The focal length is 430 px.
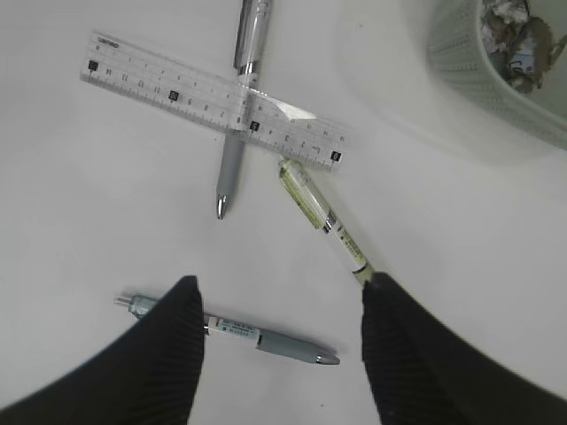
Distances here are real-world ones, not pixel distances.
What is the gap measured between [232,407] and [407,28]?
26.6 cm

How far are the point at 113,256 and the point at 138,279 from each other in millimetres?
21

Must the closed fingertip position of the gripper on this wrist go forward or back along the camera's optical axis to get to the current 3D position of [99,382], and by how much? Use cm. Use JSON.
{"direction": "back", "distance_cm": 5.0}

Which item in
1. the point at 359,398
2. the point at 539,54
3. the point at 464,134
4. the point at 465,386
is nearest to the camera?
the point at 465,386

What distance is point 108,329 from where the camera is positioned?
28.3 cm

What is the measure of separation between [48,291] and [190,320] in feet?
0.723

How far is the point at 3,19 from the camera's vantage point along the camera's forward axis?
246 millimetres

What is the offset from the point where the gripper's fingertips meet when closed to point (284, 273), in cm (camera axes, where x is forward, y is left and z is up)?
(15.8, -0.1, -2.4)

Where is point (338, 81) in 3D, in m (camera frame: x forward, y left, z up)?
(0.259, -0.032, 0.068)

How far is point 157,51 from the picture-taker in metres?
0.252

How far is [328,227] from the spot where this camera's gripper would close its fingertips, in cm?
14.7

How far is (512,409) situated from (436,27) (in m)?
0.234

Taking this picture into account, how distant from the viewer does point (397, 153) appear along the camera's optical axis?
267 millimetres

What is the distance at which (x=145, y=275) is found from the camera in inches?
10.90

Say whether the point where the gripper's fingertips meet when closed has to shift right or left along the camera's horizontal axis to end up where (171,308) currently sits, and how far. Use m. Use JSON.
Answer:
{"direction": "left", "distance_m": 0.024}

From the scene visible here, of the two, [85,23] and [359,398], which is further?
[359,398]

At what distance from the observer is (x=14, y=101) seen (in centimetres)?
25.5

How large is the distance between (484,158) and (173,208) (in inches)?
7.65

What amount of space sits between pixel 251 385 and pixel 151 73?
0.209m

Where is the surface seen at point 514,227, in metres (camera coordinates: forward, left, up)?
(0.278, -0.145, -0.020)

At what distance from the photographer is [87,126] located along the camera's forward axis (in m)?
0.259

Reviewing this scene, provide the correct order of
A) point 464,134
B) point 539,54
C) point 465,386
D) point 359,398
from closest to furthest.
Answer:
point 465,386
point 539,54
point 464,134
point 359,398

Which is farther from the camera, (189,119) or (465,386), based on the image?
(189,119)

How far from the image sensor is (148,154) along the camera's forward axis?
0.861 feet

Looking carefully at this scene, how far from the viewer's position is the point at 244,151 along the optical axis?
26.4 cm

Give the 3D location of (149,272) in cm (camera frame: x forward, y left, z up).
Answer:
(27.7, 8.6, -4.8)
